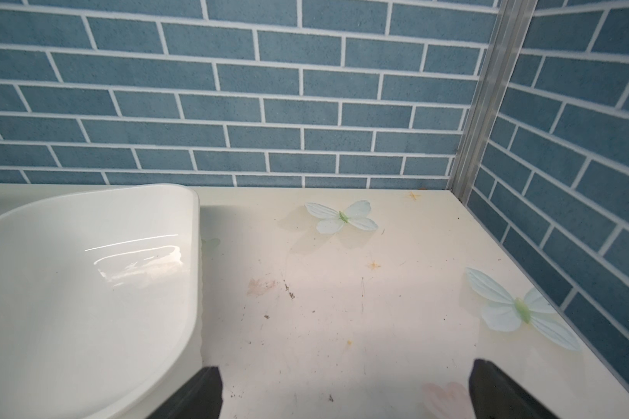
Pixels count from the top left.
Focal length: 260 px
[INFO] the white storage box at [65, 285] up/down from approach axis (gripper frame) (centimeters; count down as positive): 8.3
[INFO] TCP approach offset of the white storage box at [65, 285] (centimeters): 14.7
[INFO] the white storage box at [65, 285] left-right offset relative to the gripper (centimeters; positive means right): -28.1
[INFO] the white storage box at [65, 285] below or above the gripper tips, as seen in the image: above
